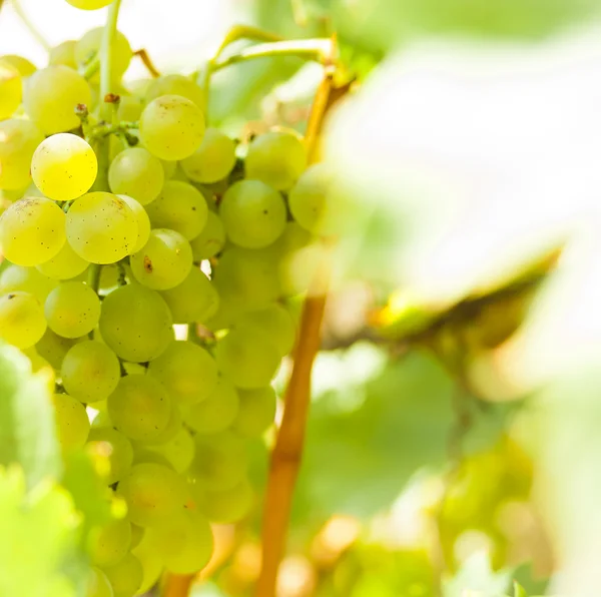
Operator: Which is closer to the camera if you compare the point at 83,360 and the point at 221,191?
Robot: The point at 83,360 is nearer.
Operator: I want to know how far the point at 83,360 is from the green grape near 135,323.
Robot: About 1.3 centimeters, straight-line.
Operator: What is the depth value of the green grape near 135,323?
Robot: 23.5 centimeters from the camera.
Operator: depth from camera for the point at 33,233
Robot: Looks like 22.5 centimeters.
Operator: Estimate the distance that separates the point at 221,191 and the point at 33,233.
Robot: I get 6.1 centimeters.
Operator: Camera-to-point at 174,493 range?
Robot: It's 23.6 centimeters away.
